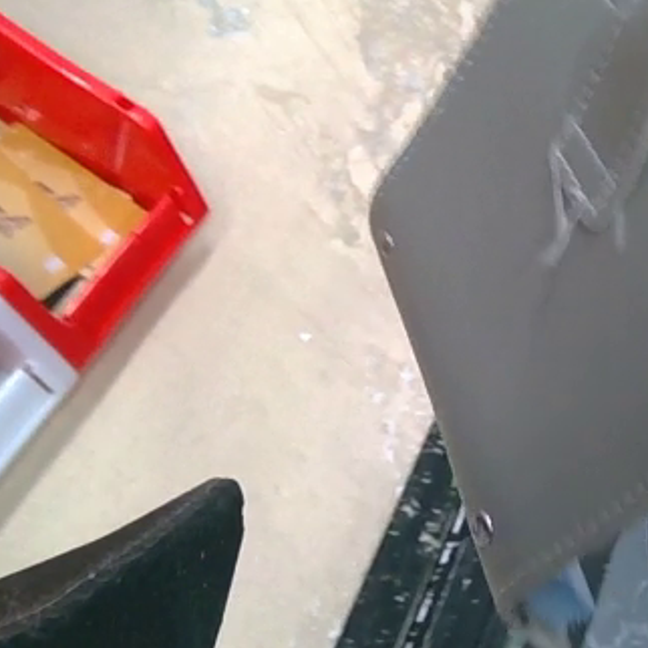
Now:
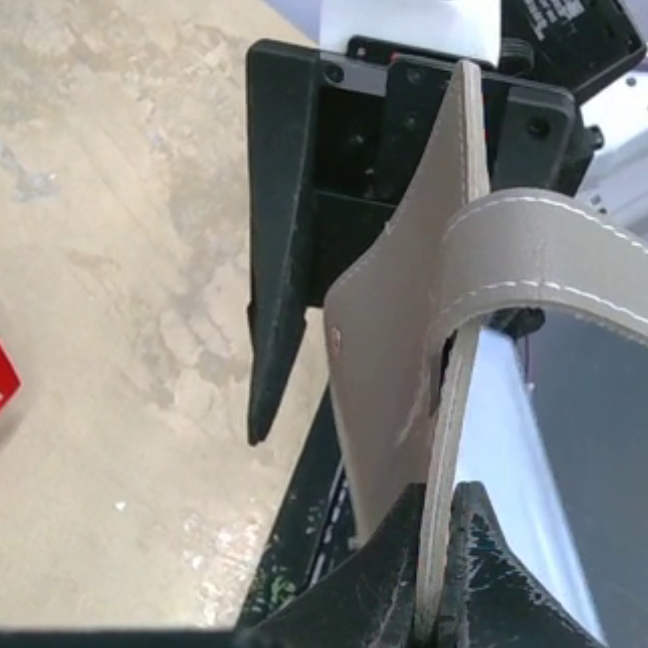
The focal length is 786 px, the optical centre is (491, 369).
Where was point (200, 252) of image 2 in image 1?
[388, 88]
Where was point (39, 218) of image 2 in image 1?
[232, 53]
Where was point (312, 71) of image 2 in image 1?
moved
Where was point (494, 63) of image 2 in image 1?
out of view
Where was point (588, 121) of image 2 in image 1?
out of view
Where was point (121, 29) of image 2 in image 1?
out of view
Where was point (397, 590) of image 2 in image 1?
on the gripper
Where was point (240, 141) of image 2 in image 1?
out of view
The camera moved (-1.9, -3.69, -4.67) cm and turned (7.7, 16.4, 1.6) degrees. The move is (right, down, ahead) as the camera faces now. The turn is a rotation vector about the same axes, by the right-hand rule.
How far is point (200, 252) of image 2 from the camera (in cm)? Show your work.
Match in image 1: (388, 88)
Lens distortion: small
With the camera's turn undone = (388, 88) rotated by (-7.7, -16.4, -1.6) degrees = (145, 191)
Shift in y = 191 - 252 = -61 px
Pixels from centre = 191 - 369 = -178 px
Depth = (focal length * move down - pixels from centre * move ahead) / shift = (786 * (-3.69) - (-178) * (-4.67)) / (-61) = (-2900.34 - 831.26) / (-61) = -3731.6 / (-61) = 61.2 cm
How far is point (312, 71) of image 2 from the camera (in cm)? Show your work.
Match in image 1: it moved, so can't triangulate
Estimated depth: about 24.0 cm
